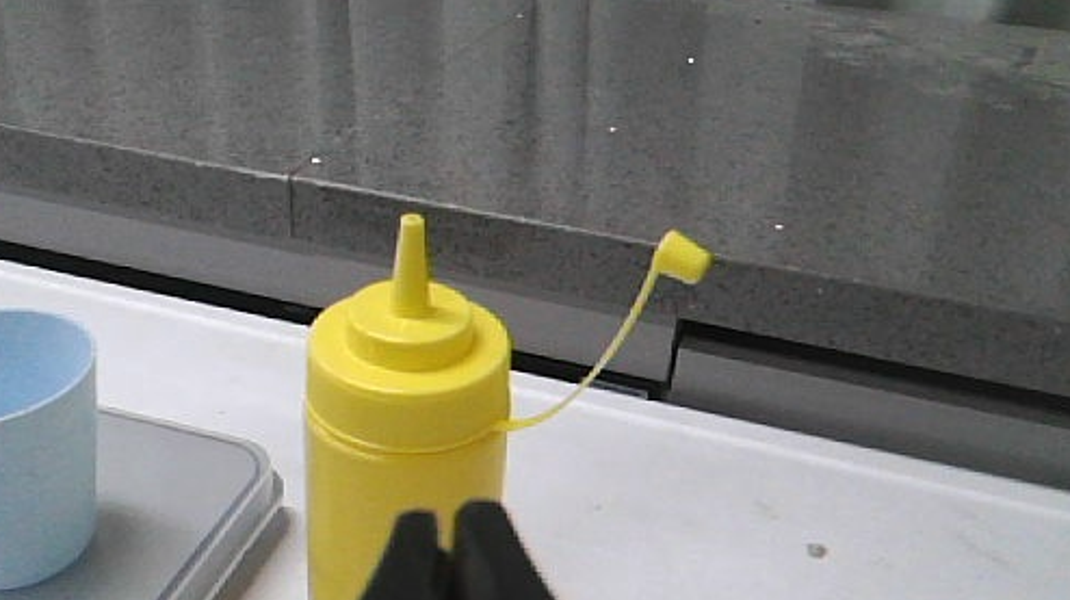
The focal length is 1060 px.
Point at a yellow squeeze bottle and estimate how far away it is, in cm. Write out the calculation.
Location: (408, 360)
Edge pixels: (345, 299), (506, 446)
Span in pixels = sqrt((506 - 345)**2 + (446 - 299)**2) = 218 px
True span ~ 6.6 cm
Distance from the camera = focal length * true span / span in pixels = 1060 * 6.6 / 218 = 32.1 cm
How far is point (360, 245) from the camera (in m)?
0.595
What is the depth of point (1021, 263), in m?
0.538
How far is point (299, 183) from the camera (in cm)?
59.1
